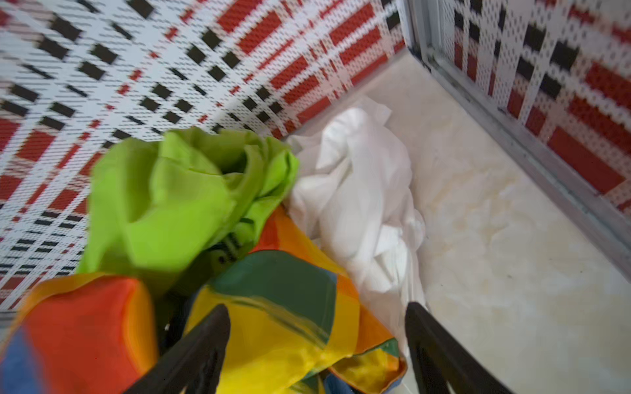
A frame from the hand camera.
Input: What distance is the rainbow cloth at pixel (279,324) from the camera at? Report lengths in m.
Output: 0.142 metres.
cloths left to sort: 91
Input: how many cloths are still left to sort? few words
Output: 91 cloths left
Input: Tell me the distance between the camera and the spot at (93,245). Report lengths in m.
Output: 0.188 metres.
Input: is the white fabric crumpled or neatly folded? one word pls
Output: Crumpled
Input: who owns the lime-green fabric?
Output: Can't tell who owns it from a photo.
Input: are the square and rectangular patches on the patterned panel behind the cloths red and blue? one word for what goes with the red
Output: Black
